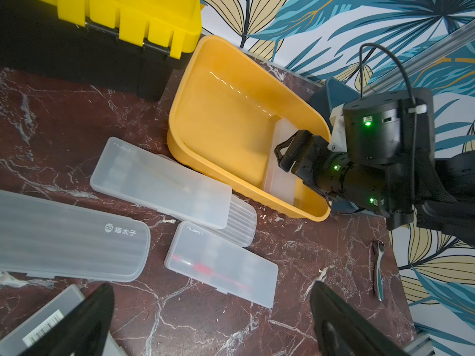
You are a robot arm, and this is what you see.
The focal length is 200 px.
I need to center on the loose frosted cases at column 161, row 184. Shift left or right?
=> left
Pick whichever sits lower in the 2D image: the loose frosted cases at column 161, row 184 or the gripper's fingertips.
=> the gripper's fingertips
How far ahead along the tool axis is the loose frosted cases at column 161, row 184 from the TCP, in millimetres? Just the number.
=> 184
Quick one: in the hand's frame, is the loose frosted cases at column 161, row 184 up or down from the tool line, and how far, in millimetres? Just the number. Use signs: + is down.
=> 48
